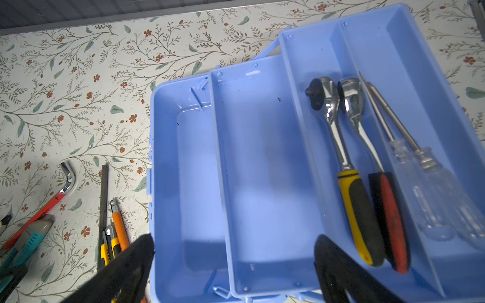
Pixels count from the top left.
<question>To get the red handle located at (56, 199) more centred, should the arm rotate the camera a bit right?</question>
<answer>no</answer>
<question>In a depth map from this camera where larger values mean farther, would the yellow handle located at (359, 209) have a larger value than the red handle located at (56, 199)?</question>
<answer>no</answer>
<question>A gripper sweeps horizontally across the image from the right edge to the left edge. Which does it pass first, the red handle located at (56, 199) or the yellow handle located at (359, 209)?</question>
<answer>the yellow handle</answer>
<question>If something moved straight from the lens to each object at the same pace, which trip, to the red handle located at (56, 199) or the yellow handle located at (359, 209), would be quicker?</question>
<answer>the yellow handle</answer>
